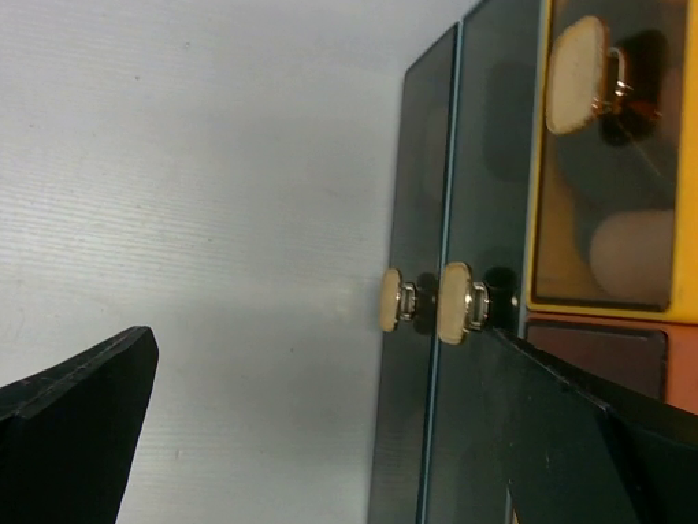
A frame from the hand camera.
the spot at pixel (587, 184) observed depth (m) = 0.199
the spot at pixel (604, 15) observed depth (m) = 0.200
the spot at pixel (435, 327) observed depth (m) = 0.295
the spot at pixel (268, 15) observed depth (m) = 0.359
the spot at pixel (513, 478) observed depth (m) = 0.125
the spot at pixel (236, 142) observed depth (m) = 0.350
